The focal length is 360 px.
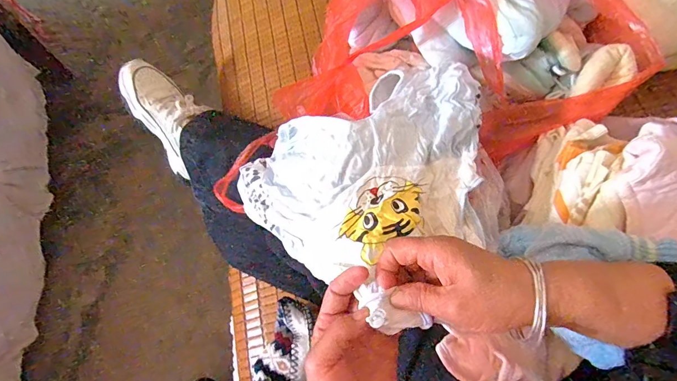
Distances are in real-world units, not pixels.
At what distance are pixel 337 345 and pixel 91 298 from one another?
108.7 centimetres

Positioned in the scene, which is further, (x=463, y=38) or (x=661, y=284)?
(x=463, y=38)

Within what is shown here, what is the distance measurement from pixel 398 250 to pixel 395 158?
0.415 ft

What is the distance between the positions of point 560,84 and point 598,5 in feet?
0.378

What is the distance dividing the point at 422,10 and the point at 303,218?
1.055ft

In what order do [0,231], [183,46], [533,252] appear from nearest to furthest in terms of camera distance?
[533,252]
[0,231]
[183,46]

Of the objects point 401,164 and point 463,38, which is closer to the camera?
point 401,164

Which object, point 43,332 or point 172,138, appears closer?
point 172,138

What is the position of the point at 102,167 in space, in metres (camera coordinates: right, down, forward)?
(-0.862, -0.083, 1.321)

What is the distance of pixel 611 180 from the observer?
37.2 cm

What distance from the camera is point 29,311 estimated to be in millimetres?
975

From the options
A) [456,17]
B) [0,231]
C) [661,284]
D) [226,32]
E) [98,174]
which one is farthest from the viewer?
[98,174]

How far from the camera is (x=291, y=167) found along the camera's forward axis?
429 millimetres

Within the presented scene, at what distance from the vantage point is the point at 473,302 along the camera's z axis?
262mm

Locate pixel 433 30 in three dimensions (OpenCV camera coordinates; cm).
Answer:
(13.1, -22.1, 49.6)

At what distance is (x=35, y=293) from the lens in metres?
1.003

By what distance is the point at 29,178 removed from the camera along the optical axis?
106.2 centimetres

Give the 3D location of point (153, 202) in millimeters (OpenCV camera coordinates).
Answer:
(-708, 44, 1391)

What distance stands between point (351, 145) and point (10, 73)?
4.026ft

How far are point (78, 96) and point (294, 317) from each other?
1.322m

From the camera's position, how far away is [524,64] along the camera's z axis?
0.476m

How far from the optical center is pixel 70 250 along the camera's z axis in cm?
109.1

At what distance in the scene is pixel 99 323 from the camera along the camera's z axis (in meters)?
1.075
